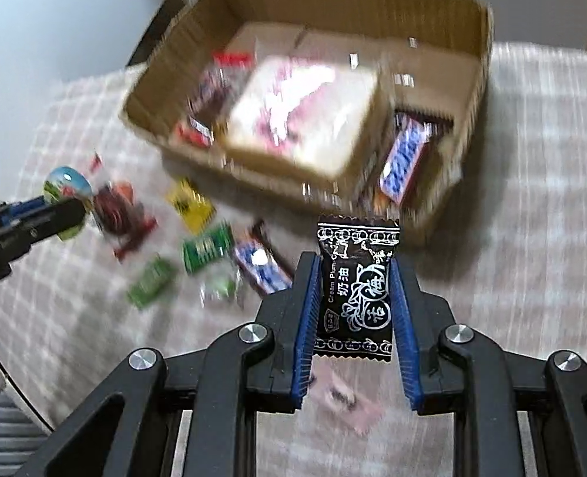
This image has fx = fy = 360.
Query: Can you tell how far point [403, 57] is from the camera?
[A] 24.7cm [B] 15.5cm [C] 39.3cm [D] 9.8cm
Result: [A]
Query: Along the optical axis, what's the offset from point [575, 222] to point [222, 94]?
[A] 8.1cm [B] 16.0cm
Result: [A]
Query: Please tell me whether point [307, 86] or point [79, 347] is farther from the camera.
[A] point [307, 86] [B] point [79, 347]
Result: [B]
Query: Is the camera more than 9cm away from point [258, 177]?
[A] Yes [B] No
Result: [A]
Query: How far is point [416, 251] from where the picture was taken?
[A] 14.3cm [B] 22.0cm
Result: [B]
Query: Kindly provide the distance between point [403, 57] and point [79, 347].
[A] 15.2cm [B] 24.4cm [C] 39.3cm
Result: [C]
